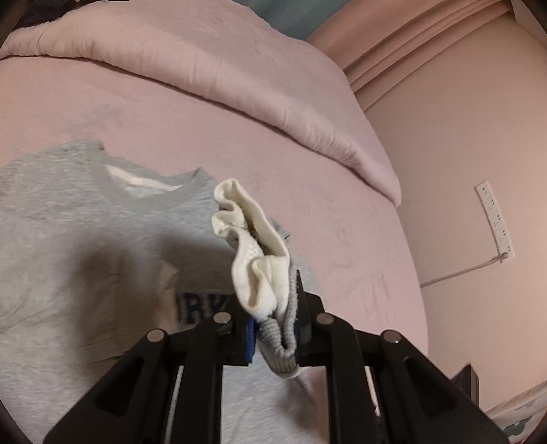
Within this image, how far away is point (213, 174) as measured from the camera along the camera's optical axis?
0.272 metres

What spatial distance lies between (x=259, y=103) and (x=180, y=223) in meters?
0.257

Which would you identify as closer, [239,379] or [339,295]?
[239,379]

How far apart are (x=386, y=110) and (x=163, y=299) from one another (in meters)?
1.522

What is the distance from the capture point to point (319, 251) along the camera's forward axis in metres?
0.339

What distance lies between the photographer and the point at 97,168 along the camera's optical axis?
0.537 ft

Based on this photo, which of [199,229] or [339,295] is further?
[339,295]

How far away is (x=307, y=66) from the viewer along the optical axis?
2.092 ft

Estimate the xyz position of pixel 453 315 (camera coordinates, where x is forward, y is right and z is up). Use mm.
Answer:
(802, 954, -494)

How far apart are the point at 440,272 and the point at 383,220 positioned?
0.666 m

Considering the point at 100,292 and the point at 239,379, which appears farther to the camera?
the point at 239,379

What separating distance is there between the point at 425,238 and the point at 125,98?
4.224 feet

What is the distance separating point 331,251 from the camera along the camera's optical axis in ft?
1.179

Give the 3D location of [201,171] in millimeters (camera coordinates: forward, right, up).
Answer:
(252, -87, 61)

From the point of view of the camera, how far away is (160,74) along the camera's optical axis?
0.821 ft

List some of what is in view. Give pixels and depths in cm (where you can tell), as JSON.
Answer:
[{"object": "power strip", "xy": [496, 220]}, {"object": "pink bed", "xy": [330, 209], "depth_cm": 41.7}, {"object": "grey sweatshirt", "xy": [62, 238]}]

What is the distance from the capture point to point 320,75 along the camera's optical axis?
67.9 cm

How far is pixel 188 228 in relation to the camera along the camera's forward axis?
214 millimetres
